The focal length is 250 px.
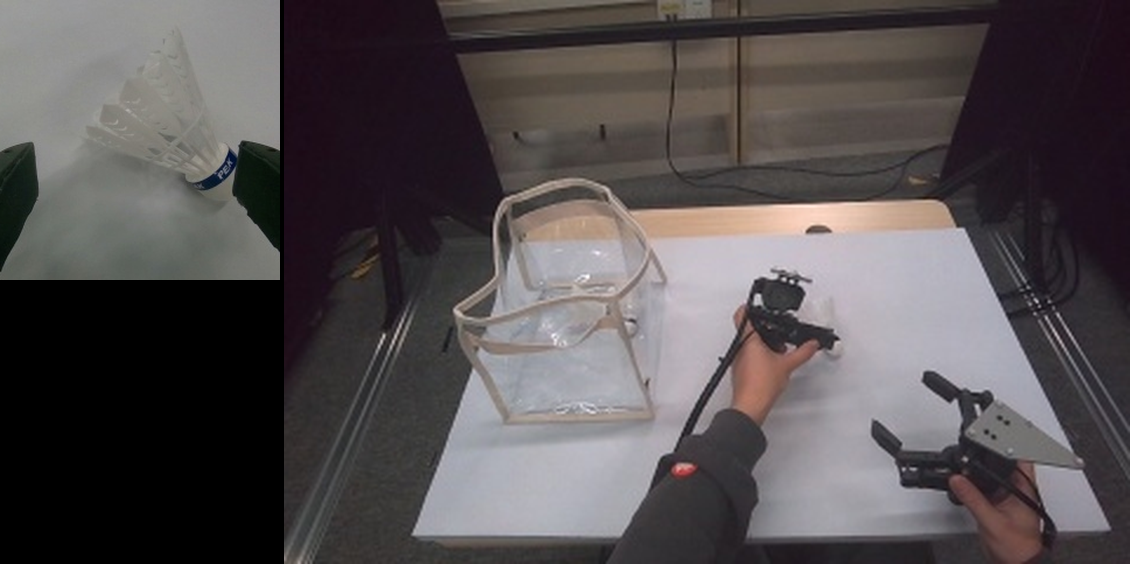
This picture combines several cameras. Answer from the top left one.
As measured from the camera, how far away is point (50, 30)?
15.7 cm

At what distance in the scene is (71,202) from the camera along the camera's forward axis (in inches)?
4.68

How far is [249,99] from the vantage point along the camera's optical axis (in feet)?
0.582

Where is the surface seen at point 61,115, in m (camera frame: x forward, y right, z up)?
(0.136, -0.043, 0.014)

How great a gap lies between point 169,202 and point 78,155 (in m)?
0.053

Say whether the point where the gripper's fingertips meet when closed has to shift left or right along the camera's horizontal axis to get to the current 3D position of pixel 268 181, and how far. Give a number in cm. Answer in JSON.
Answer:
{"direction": "right", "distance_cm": 4.2}

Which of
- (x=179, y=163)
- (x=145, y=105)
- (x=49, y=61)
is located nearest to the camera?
(x=145, y=105)

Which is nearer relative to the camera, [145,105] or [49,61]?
[145,105]

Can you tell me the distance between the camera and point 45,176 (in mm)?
120

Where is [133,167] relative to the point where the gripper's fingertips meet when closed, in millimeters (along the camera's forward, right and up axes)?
(21, 0, -7)

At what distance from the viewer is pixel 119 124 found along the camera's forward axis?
9.8 cm

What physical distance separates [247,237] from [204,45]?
13.0 cm

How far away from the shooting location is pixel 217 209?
0.455 feet

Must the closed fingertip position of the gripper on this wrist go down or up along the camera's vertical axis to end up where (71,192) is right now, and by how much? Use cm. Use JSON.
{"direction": "down", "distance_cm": 1.8}

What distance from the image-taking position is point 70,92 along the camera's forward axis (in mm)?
143

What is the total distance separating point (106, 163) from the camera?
132mm

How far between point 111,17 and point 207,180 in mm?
130

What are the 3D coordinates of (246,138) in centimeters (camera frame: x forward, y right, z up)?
(16.4, 6.5, 0.1)

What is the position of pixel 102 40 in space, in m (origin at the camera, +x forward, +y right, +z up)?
(0.165, -0.025, 0.066)

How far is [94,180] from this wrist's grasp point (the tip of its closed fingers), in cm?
2.6

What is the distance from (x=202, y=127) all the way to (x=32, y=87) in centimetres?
9.4

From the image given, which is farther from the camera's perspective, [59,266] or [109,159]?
[109,159]

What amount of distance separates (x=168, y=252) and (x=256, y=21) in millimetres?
193

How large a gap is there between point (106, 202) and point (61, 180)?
0.082ft

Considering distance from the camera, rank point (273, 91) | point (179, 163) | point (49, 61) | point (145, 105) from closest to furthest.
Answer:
point (145, 105) < point (179, 163) < point (49, 61) < point (273, 91)

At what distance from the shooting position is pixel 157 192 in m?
0.133

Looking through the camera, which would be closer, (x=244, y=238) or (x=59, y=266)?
(x=59, y=266)
